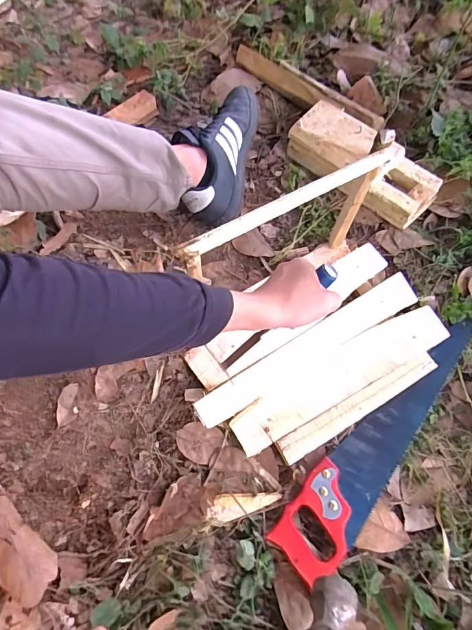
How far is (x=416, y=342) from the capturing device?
0.598 meters

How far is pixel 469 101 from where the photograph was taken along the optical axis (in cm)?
78.0

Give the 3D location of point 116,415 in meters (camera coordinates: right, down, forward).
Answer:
(-0.176, 0.148, 0.591)

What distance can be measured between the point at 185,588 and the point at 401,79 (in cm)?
91.9

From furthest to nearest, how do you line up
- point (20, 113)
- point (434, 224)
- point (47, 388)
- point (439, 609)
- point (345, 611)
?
point (434, 224) > point (47, 388) > point (439, 609) > point (20, 113) > point (345, 611)

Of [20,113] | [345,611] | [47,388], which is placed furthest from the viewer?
[47,388]

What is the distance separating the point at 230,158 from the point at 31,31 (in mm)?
557

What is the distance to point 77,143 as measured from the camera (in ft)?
1.618

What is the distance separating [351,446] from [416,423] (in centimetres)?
10.2

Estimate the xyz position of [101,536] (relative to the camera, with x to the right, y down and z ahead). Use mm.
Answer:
(-179, 294, 533)

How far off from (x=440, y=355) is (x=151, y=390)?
45.3 centimetres

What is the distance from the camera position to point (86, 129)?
19.90 inches

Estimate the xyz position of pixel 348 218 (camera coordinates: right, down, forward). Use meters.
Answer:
(0.160, -0.136, 0.567)

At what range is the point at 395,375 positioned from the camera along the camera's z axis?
584 mm

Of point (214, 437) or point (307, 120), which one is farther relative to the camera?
point (307, 120)

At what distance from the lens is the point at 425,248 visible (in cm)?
67.3

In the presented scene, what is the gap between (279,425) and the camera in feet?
1.864

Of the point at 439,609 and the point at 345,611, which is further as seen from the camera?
the point at 439,609

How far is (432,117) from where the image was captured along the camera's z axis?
735mm

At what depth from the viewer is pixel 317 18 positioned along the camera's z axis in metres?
0.801

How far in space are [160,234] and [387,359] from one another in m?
0.426

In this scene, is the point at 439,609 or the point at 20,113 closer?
the point at 20,113

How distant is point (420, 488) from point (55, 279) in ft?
1.776
